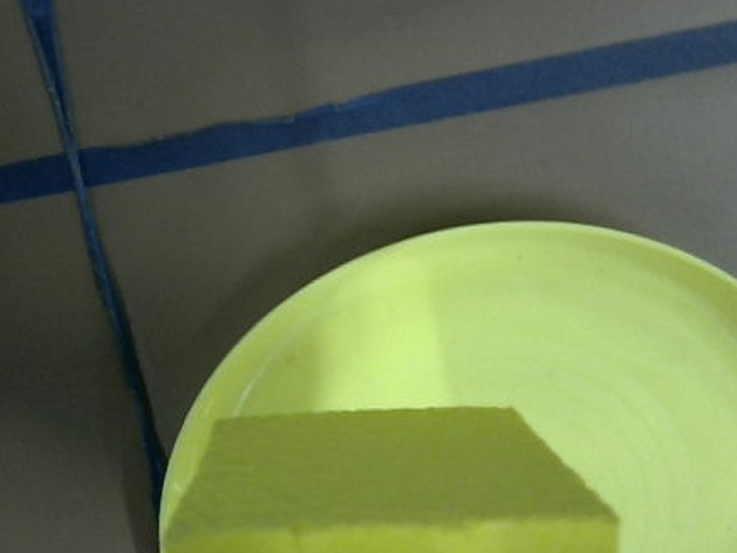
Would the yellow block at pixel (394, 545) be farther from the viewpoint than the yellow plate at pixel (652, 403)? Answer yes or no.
No.
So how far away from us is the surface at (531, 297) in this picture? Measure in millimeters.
I'd estimate 229 mm.
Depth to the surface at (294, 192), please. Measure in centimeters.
I'd estimate 22.7 cm.
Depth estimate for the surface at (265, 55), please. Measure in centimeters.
The camera is 21.5 cm from the surface at (265, 55).
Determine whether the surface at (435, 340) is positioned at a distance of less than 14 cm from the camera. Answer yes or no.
No.
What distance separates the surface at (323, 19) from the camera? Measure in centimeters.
Roughly 21.3 cm from the viewpoint.
